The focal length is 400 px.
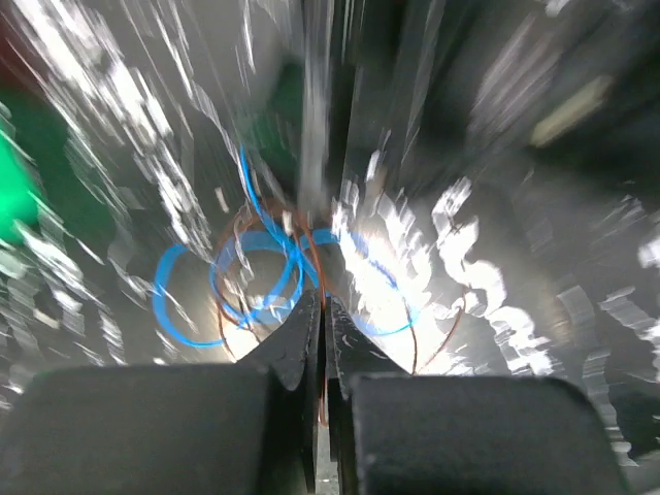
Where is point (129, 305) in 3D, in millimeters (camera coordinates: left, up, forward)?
(142, -38, 281)

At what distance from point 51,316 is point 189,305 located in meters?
0.100

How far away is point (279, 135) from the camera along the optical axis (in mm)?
273

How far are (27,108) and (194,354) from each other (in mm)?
204

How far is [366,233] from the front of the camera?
278 millimetres

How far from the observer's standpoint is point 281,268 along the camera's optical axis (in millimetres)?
278

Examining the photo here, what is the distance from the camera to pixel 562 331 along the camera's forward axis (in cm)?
28.0

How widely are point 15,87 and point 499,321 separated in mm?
370

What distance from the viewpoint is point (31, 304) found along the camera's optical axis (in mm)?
282

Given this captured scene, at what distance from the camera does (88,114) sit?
273 millimetres

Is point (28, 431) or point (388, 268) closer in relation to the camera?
point (28, 431)

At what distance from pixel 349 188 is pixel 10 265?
0.800ft

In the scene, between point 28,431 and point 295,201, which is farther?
point 295,201

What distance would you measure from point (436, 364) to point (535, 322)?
0.075m

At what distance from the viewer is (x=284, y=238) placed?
277 millimetres

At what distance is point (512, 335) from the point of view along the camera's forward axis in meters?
0.281

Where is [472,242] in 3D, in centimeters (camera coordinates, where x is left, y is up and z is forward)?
(-9.7, 0.6, 27.7)

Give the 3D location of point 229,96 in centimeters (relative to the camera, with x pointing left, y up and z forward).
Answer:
(6.9, 10.5, 27.2)

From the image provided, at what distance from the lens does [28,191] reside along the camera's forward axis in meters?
0.276

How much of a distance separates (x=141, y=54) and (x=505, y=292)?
0.298 m
